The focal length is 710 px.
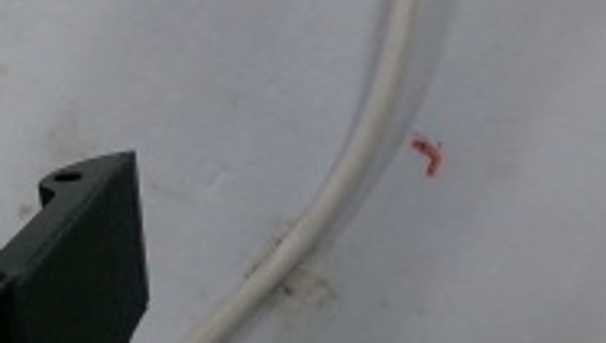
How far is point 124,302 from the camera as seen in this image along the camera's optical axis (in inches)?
4.16

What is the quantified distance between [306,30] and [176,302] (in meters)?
0.09

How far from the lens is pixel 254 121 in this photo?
0.21 metres

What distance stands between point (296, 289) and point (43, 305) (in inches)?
5.26

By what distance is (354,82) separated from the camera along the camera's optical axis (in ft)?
0.66

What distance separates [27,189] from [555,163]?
155mm

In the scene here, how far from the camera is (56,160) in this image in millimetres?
213

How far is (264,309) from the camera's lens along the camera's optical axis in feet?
0.68

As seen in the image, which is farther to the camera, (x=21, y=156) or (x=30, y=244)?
(x=21, y=156)

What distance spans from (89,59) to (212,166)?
48mm

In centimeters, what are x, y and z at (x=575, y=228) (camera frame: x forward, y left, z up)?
(19.7, -7.7, -1.6)

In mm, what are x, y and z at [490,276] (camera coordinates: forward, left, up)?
(200, -54, -30)

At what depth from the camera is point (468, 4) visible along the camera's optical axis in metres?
0.20

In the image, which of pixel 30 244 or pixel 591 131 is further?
pixel 591 131

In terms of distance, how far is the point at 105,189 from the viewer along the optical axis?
97 mm

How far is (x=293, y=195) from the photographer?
205 mm

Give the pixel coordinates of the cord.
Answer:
(377,108)
